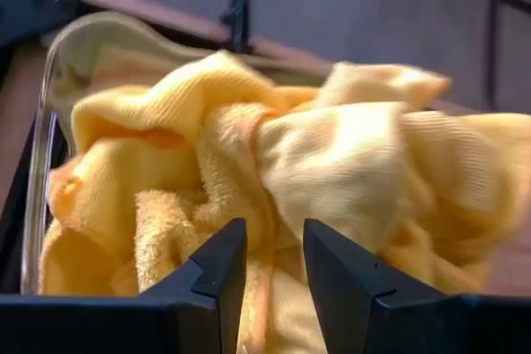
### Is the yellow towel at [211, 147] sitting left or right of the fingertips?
Left

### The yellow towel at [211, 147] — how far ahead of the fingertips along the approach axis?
5.4 centimetres

